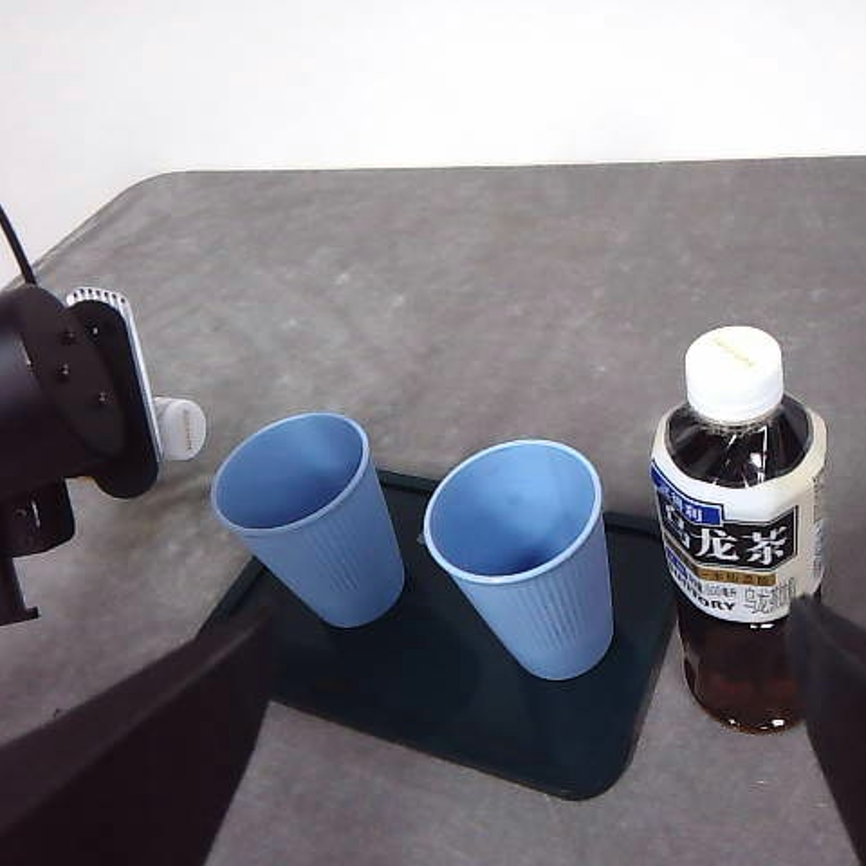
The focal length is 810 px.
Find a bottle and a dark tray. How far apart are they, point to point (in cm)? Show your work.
Bottle: at (740, 451), depth ≈ 26.6 cm
Dark tray: at (423, 677), depth ≈ 43.2 cm
Offset across the image ≈ 17.7 cm
Depth offset = 43.2 - 26.6 = 16.6 cm
Total distance = √(offset across the image² + depth offset²) = √(17.7² + 16.6²) = 24.3 cm
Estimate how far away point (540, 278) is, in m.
0.670
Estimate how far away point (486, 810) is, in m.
0.380
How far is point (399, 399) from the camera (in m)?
0.601
